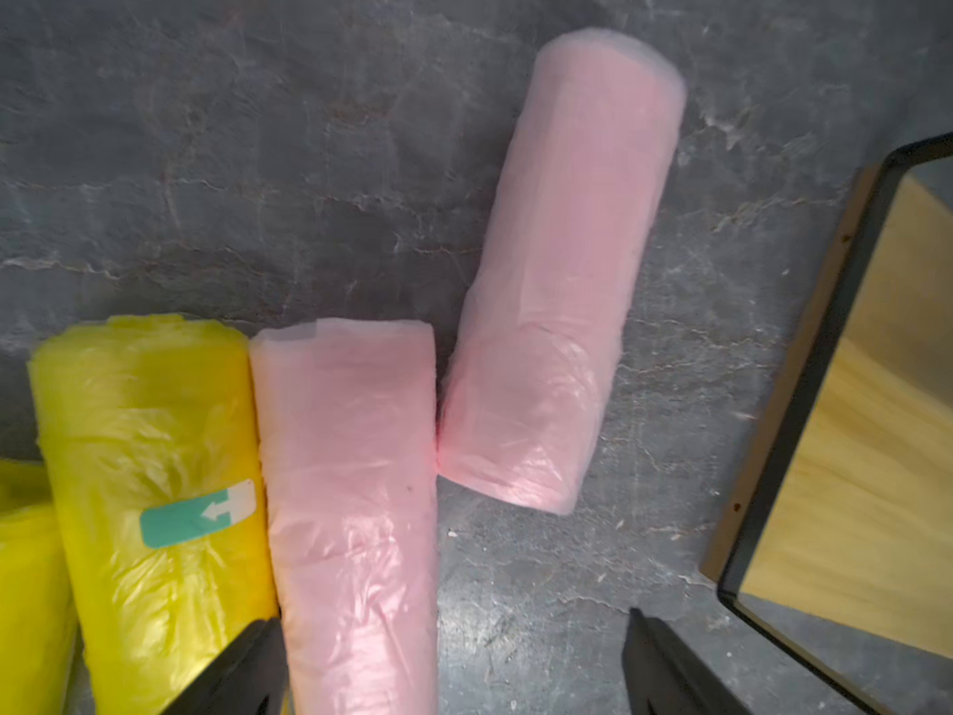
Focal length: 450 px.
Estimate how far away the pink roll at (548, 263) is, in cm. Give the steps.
Real span ≈ 4.9 cm
Endpoints: (484, 246), (633, 286)
Span in the image = √((633 − 484)² + (286 − 246)²) = 154 px
Depth = focal length × real span / span in the image = 450 × 4.9 / 154 = 14.3 cm
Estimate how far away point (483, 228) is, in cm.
17.1
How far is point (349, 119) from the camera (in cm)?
15.3
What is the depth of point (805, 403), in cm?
21.1
